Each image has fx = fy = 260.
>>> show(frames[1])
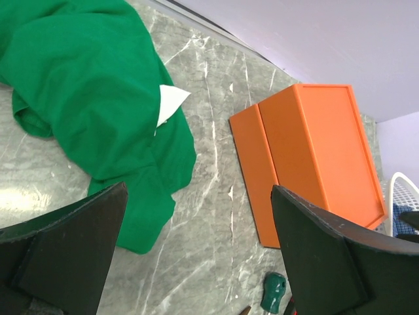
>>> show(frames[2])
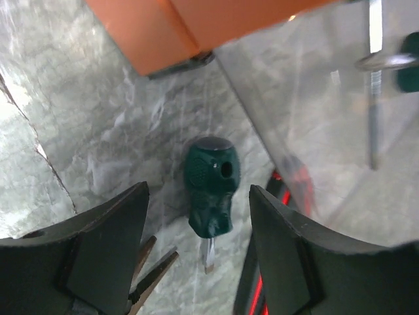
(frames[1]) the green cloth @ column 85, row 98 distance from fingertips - 21 centimeters
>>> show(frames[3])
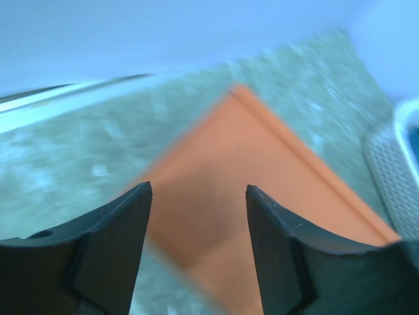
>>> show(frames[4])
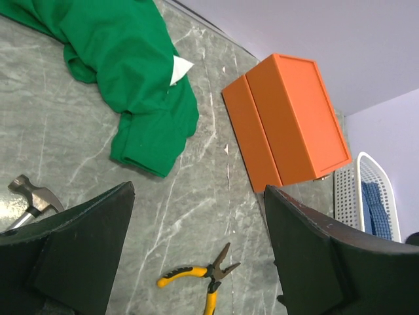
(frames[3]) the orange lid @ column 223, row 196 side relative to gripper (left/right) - right
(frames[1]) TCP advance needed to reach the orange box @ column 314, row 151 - 14 centimeters
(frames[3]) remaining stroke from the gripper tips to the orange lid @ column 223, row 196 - 3 centimeters
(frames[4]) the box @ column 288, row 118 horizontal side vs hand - right
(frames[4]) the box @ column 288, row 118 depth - 45 centimeters
